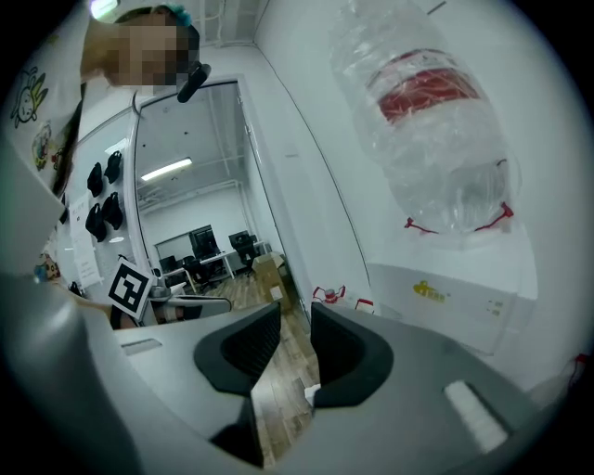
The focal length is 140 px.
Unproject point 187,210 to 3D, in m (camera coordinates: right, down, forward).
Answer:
(-3.347, -0.763, 3.699)

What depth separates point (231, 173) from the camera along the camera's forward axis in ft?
12.015

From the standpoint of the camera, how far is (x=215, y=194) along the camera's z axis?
391.7 cm

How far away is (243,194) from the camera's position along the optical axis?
4.120m

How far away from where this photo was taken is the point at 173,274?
10.329 feet

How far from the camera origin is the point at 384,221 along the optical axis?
19.22 inches

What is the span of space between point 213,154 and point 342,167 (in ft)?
11.499

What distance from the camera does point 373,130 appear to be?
0.195 meters

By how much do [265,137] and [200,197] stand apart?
4.057 meters

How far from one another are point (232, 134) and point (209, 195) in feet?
6.969

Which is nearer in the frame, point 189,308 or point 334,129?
point 189,308

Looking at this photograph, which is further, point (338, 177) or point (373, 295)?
point (338, 177)

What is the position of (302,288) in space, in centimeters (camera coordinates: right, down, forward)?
(4.3, 36.3, 89.7)

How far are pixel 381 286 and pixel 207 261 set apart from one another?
13.879 feet

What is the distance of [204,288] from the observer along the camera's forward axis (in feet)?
10.769

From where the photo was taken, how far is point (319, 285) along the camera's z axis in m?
0.915

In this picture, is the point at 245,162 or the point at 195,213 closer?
the point at 245,162

